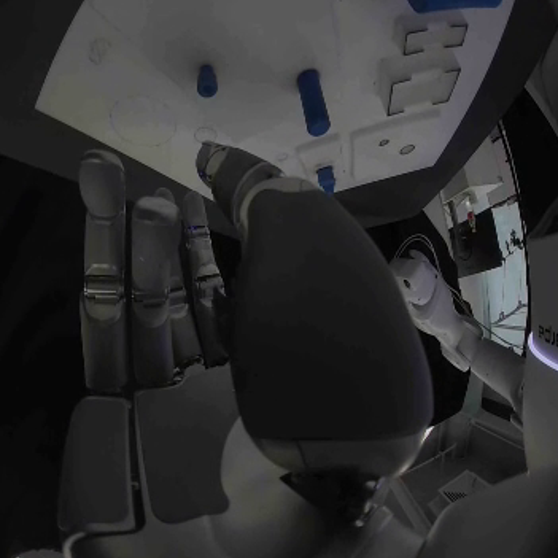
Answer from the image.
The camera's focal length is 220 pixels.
the surface at 434,226 vs the surface at 232,131 closest ... The surface at 232,131
the surface at 271,24 vs the surface at 120,147 closest ... The surface at 271,24
the surface at 395,142 vs the surface at 266,24 closest ... The surface at 266,24
the surface at 228,54 distance to camera ... 10 centimetres
the surface at 434,226 to the surface at 271,24 straight line ... 169 centimetres
the surface at 232,131 to the surface at 395,142 dist ... 20 centimetres
